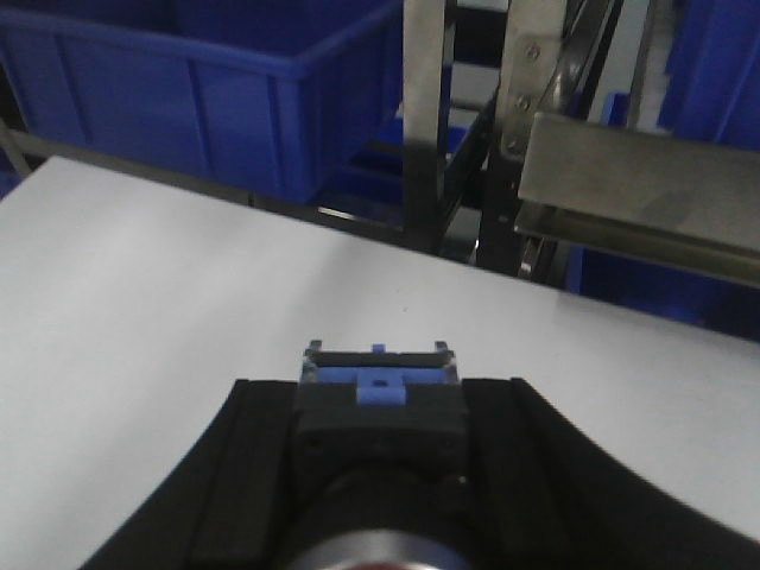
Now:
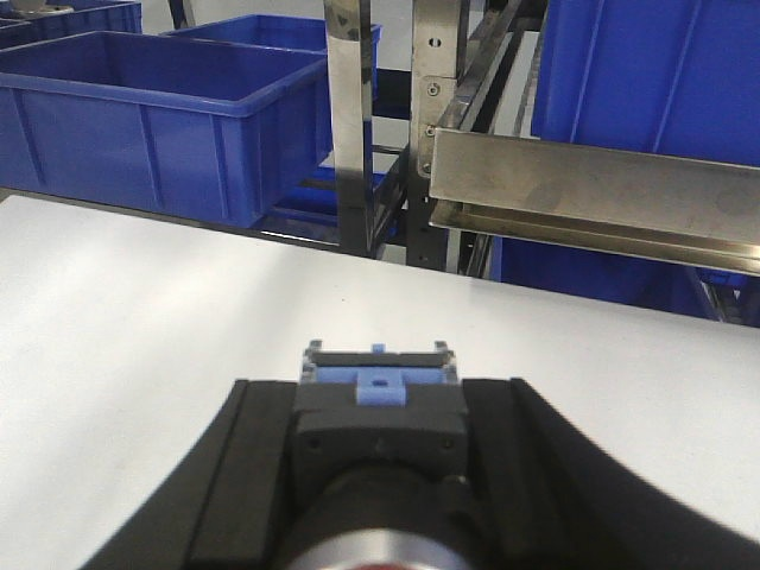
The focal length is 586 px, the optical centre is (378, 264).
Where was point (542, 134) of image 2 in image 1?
[674, 127]
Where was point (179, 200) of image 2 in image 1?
[230, 166]
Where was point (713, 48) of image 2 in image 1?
out of view
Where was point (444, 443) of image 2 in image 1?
moved
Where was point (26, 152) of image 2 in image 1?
[71, 104]
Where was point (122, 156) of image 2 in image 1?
[170, 114]
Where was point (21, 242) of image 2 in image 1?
[60, 211]
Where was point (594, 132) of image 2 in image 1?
[749, 132]
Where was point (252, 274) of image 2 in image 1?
[303, 265]
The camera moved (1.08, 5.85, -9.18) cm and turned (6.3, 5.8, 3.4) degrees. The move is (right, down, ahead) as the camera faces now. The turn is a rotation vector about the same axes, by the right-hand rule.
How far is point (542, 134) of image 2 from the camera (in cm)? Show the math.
Match in image 1: (674, 127)
Lens distortion: small
With the camera's turn undone = (674, 127) rotated by (-6.3, -5.8, -3.4) degrees = (592, 183)
Disparity in x = 592 - 542 = 50 px
Pixels from centre = 592 - 378 = 214 px
Depth = (focal length * move right - pixels from centre * move ahead) / disparity = (586 * 1.08 - 214 * (-9.18)) / 50 = (632.88 - (-1964.52)) / 50 = 2597.4 / 50 = 51.9 cm
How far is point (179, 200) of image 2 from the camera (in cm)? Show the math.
Match in image 1: (230, 166)
Lens distortion: small
With the camera's turn undone = (230, 166) rotated by (-6.3, -5.8, -3.4) degrees = (163, 240)
Disparity in y = 240 - 200 = 40 px
Pixels from centre = 240 - 264 = -24 px
Depth = (focal length * move down - pixels from centre * move ahead) / disparity = (586 * 5.85 - (-24) * (-9.18)) / 40 = (3428.1 - 220.32) / 40 = 3207.78 / 40 = 80.2 cm
